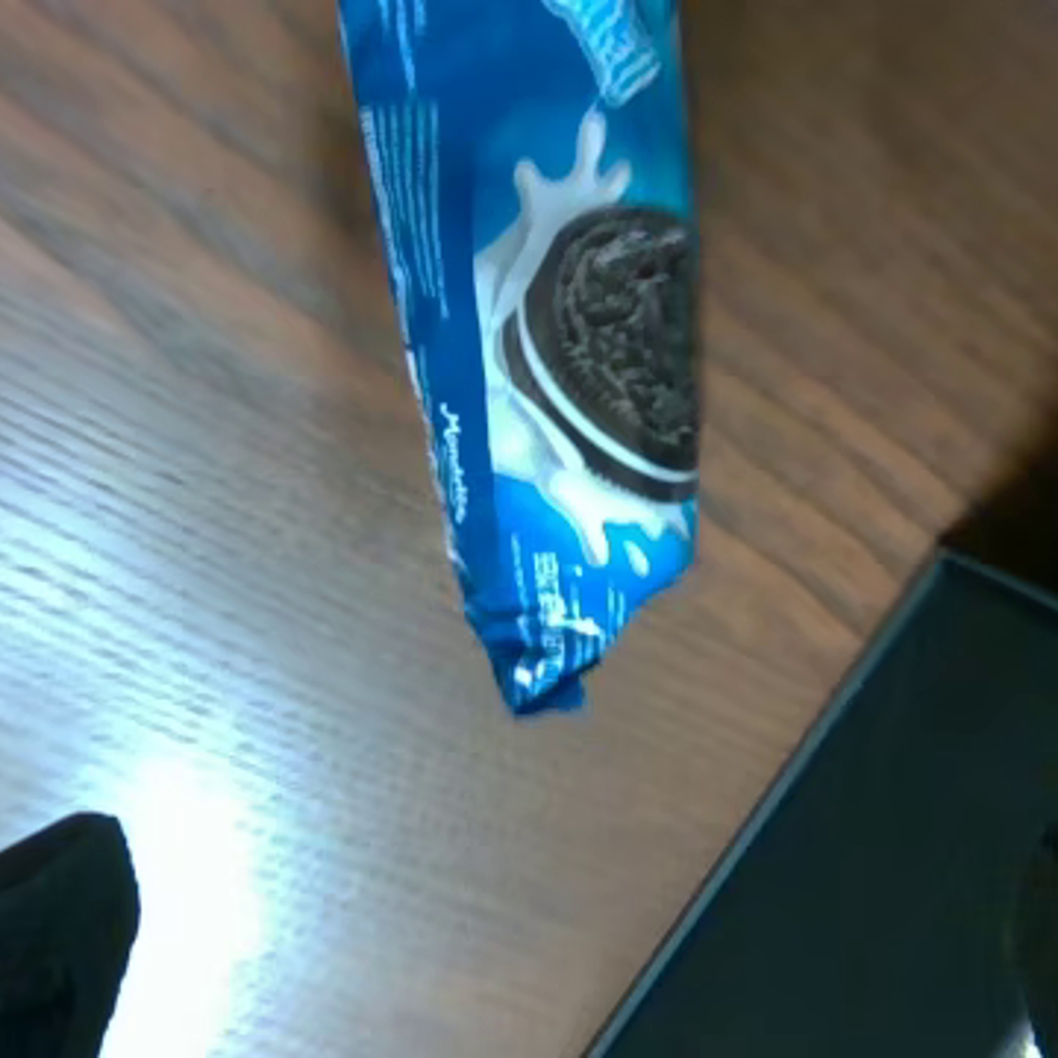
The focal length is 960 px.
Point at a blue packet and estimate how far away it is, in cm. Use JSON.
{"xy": [521, 116], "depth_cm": 13.5}
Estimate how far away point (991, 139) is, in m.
0.19
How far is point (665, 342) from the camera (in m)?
0.14
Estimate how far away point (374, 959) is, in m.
0.21
